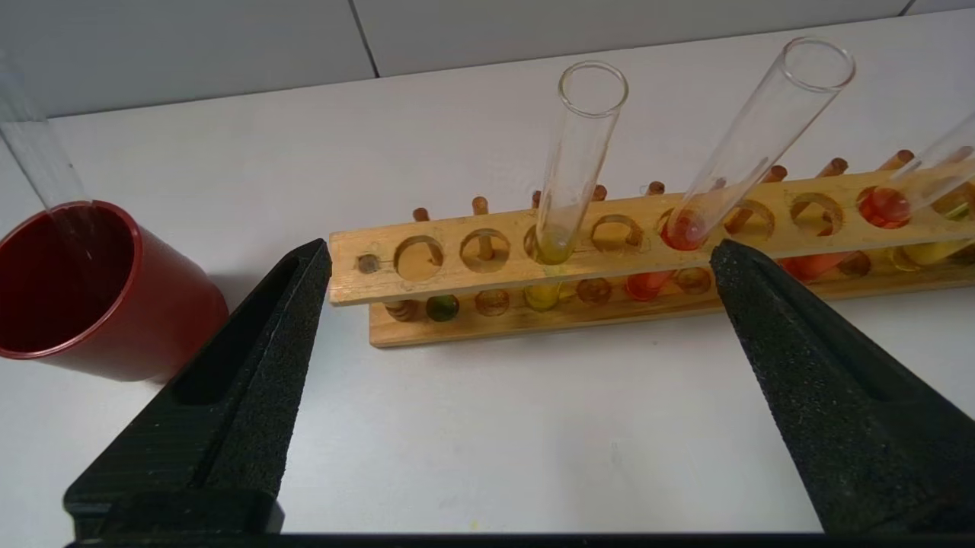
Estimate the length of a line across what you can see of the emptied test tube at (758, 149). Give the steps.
True size ≈ 1.8 cm
Edge pixels: (731, 124), (775, 164)
Apparent size = √((775 - 731)² + (164 - 124)²) = 59 px
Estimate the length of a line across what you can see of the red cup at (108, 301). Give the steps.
True size ≈ 8.2 cm
Edge pixels: (95, 373), (126, 213)
Apparent size = √((126 - 95)² + (373 - 213)²) = 163 px
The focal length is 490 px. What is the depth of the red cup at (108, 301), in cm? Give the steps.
Distance = focal length × true size / apparent size = 490 × 8.2 / 163 = 24.7 cm
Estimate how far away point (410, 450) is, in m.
0.277
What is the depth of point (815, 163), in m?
0.334
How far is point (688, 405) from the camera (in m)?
0.276
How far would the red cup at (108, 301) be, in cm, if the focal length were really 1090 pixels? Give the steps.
Distance = focal length × true size / apparent size = 1090 × 8.2 / 163 = 54.8 cm
